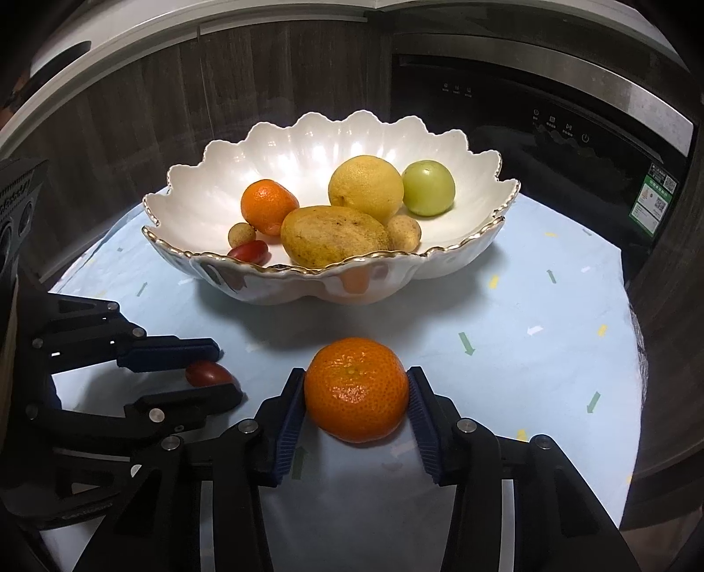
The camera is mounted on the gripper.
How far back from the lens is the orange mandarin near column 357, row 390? 96 mm
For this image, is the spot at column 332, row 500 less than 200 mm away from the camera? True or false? true
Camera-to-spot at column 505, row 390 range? 122 mm
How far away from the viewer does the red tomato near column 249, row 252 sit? 169 mm
